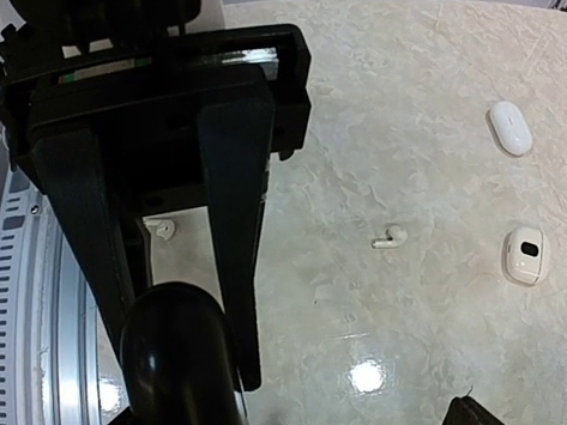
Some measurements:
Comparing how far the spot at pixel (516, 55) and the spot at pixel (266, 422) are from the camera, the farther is the spot at pixel (516, 55).
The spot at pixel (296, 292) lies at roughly 13.3 in from the camera.
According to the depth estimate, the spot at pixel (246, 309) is 4.0 in from the camera.
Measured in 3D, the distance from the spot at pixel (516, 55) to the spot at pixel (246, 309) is 21.4 in.
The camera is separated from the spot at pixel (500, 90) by 17.2 in.
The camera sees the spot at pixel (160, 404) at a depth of 2.9 in.
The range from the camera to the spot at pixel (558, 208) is 14.5 in.
